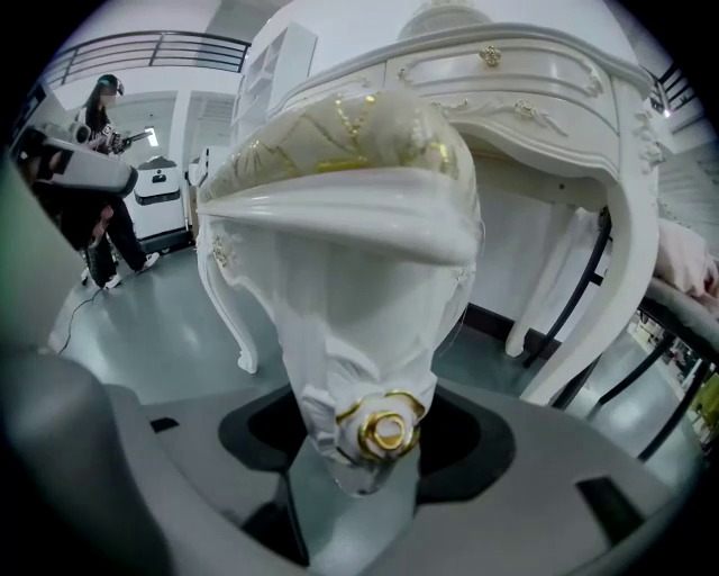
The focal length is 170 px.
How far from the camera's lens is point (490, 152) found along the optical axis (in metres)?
0.345

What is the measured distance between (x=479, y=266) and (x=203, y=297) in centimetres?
124.5

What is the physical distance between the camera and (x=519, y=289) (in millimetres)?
480

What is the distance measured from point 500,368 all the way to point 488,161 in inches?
26.78

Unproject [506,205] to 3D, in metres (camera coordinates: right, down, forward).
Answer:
(0.473, -0.280, 0.419)

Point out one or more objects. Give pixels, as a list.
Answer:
- stool leg (375,371)

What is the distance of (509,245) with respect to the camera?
0.459 meters

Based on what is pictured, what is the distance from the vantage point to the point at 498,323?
0.559m

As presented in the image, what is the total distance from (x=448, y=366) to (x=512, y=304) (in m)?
0.347

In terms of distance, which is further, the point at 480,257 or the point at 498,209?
the point at 480,257

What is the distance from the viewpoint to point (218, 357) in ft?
1.358

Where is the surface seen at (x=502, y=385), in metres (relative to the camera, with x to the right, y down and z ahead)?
(0.436, 0.290, 0.393)

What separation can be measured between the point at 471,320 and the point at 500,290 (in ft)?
0.561

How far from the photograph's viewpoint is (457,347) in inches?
21.37

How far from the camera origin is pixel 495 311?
0.559 metres

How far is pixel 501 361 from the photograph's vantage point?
0.471m
